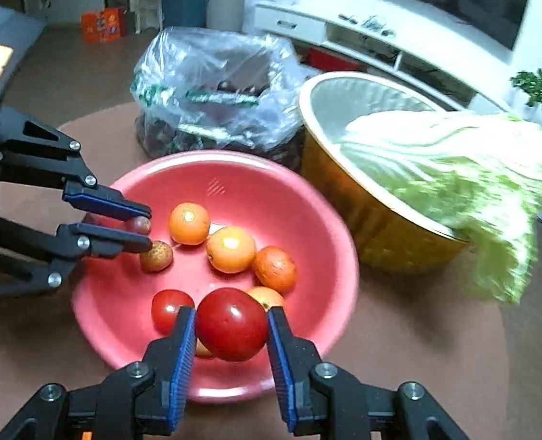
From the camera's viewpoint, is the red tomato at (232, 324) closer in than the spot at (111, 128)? yes
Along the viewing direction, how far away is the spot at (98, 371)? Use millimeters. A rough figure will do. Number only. 167
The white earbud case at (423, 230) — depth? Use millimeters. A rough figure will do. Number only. no white earbud case in view
